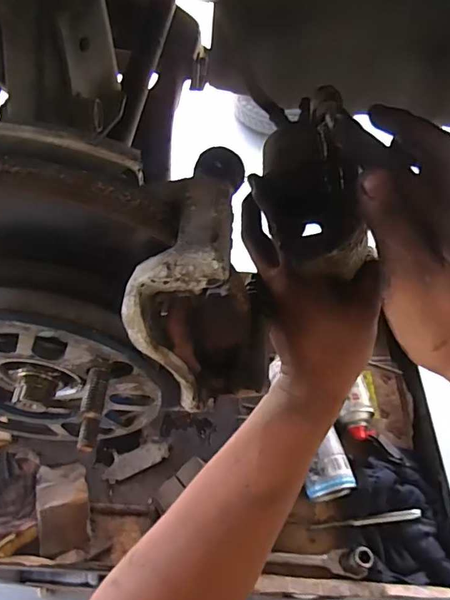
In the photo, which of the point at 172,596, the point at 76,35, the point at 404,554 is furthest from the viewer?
the point at 404,554

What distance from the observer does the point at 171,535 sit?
0.315m

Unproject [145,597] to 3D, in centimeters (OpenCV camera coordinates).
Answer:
(-5.1, 19.0, 29.5)

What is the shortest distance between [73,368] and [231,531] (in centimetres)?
16.6

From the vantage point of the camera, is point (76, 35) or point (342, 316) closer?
point (76, 35)

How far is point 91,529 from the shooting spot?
600 mm

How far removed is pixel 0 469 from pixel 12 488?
3.1 cm

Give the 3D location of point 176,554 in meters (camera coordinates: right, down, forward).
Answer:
(-0.033, 0.170, 0.308)

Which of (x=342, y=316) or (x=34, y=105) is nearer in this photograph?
(x=34, y=105)

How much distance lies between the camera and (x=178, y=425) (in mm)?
685

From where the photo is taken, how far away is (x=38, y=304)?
0.708 ft

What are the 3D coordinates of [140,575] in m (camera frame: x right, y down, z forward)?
(-0.056, 0.181, 0.302)

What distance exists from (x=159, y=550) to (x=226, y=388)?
0.389 ft

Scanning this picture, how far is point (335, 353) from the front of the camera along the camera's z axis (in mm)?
322

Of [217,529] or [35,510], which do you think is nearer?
[217,529]

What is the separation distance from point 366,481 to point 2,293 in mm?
563

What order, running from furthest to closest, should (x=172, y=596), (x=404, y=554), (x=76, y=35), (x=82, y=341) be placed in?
1. (x=404, y=554)
2. (x=172, y=596)
3. (x=76, y=35)
4. (x=82, y=341)

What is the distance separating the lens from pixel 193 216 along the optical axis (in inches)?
8.08

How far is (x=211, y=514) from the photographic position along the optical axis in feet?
1.043

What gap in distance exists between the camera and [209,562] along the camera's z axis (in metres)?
0.309

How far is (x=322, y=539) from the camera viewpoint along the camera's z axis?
62.6 cm

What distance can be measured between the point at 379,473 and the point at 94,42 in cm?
61.6

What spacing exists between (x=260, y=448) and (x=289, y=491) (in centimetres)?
3.7
